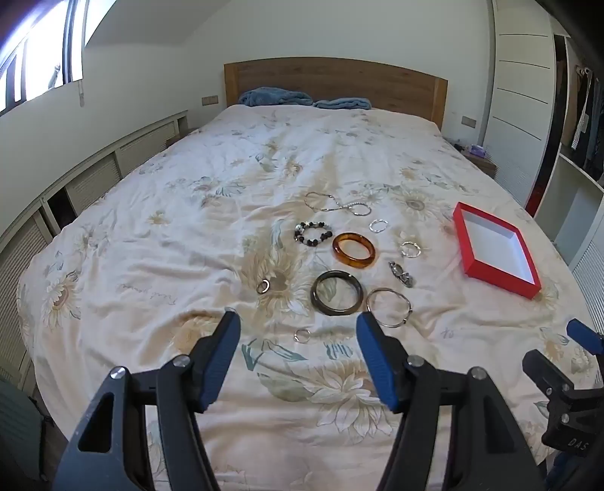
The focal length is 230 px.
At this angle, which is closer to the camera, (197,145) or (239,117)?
(197,145)

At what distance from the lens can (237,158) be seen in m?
0.73

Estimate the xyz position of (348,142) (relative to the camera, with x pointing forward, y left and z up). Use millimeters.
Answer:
(851, -202, 456)

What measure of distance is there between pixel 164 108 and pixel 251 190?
1.71 m

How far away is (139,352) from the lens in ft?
0.75

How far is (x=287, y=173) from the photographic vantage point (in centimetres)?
61.3

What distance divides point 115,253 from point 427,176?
881 mm

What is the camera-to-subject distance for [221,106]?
1.72m

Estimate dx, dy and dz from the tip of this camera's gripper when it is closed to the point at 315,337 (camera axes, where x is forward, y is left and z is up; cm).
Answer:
(14.1, -2.0, -6.7)

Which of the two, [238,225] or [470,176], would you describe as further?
[470,176]

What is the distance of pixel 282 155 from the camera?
73.0 cm

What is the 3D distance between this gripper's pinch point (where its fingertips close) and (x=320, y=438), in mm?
141

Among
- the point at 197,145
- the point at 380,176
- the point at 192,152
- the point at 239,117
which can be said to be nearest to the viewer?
the point at 380,176

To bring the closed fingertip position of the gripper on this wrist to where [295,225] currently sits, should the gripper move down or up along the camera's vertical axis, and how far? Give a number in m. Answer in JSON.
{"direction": "up", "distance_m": 0.089}

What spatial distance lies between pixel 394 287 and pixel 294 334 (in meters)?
0.17

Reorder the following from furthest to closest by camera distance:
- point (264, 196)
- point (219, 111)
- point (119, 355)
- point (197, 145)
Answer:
1. point (219, 111)
2. point (197, 145)
3. point (264, 196)
4. point (119, 355)

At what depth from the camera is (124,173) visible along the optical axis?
121.9cm

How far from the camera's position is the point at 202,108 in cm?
174.1

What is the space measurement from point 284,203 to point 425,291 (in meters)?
0.31

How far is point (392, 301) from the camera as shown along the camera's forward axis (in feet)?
1.02

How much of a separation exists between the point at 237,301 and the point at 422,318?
26.1cm

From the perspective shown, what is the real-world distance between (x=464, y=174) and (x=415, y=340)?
0.82m

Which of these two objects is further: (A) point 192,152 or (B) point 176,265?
(A) point 192,152

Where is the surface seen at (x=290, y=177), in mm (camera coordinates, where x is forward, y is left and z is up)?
(596, 25, 205)

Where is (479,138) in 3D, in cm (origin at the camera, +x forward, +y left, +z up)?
(150.2, -173.1, 111.4)

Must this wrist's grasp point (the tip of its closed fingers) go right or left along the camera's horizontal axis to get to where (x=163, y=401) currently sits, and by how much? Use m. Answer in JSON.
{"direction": "left", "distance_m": 0.040}

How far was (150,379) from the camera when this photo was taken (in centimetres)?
6.2
